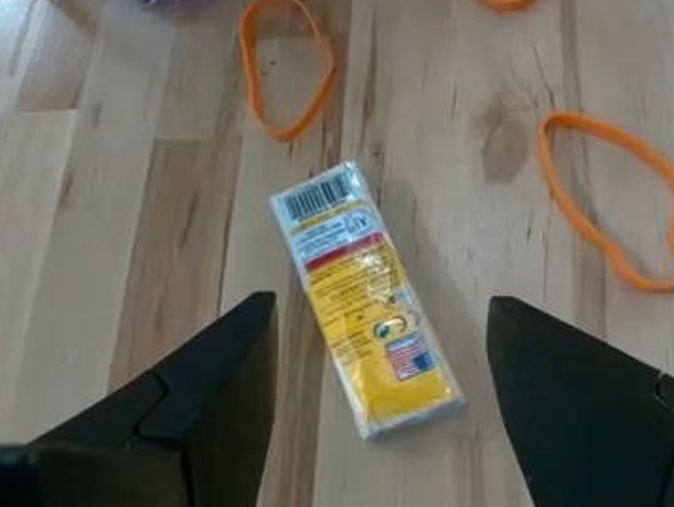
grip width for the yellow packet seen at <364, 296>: 3.5 cm.
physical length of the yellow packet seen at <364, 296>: 9.5 cm.
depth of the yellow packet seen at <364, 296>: 21.5 cm.
